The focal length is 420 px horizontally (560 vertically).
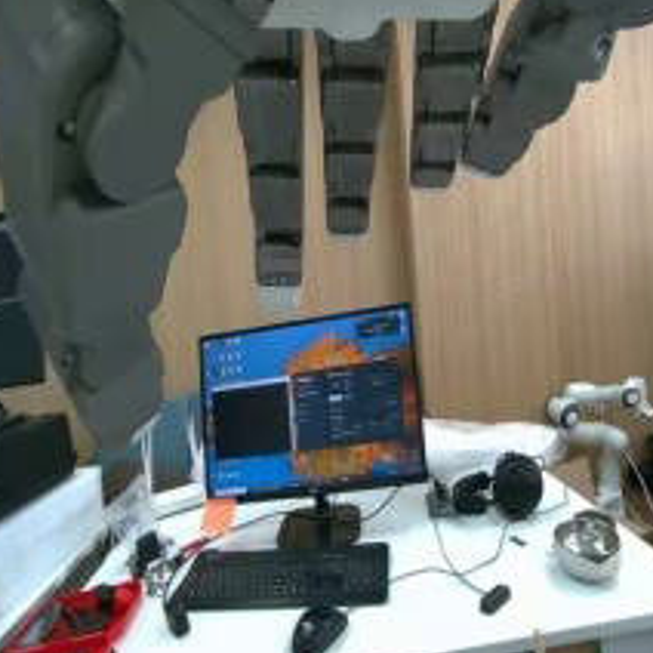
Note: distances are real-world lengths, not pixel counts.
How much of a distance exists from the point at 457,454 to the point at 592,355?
2.038m

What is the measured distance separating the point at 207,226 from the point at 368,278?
3.545 ft

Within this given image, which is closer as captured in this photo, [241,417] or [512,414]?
[241,417]

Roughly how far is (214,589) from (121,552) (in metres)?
0.368

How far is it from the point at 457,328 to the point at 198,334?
164.1cm

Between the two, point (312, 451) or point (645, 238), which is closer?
point (312, 451)

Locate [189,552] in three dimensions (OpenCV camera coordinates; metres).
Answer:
(-0.339, 0.423, 1.042)

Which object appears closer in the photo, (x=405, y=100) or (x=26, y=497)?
(x=26, y=497)

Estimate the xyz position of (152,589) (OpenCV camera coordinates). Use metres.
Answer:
(-0.381, 0.435, 0.919)

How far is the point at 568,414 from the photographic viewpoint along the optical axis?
7.756ft

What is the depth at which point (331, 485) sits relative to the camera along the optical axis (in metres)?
1.018

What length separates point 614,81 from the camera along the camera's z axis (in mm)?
2587

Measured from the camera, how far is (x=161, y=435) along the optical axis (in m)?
2.443

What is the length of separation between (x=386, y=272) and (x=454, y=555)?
6.674 feet

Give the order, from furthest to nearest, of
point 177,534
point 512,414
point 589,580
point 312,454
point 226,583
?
point 512,414, point 177,534, point 312,454, point 226,583, point 589,580

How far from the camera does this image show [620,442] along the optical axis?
230.4 cm

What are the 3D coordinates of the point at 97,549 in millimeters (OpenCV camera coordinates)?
(-684, 502, 1252)

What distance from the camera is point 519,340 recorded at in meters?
2.543

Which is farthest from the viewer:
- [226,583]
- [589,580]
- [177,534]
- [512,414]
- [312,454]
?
[512,414]

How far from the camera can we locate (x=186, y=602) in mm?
846

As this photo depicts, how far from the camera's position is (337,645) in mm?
698

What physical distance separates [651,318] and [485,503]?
2.391 meters

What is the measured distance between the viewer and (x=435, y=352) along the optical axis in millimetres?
2513
